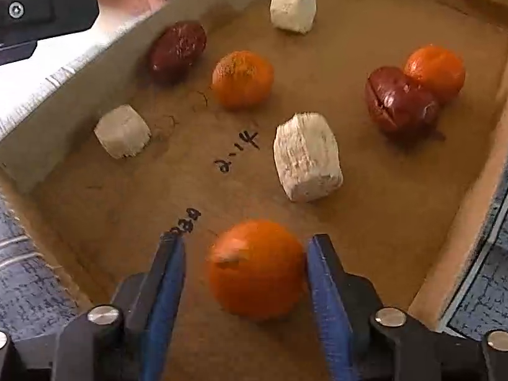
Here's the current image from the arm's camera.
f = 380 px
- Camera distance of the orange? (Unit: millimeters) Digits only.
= 115
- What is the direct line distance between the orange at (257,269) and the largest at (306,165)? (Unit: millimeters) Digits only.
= 48
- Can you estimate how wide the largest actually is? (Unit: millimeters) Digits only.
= 26
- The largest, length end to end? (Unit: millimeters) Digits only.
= 37
